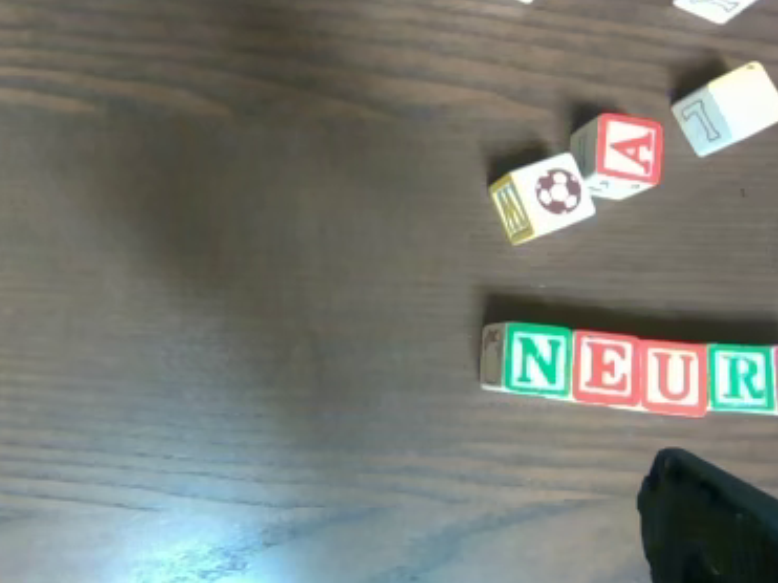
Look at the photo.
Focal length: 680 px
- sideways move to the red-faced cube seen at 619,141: 14.4 cm right
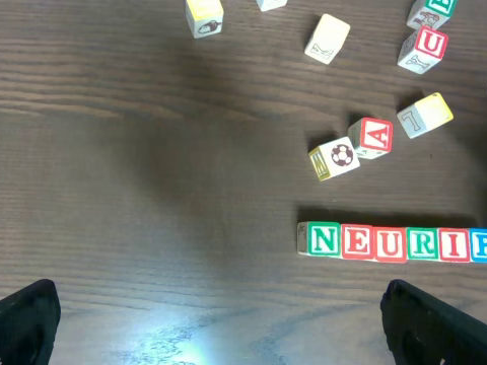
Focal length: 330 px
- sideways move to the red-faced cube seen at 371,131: 14.3 cm right
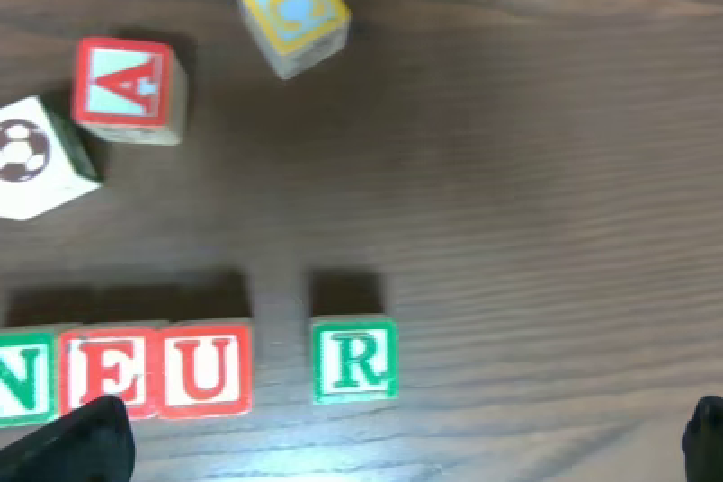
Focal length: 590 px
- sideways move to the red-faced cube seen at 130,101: 9.2 cm left
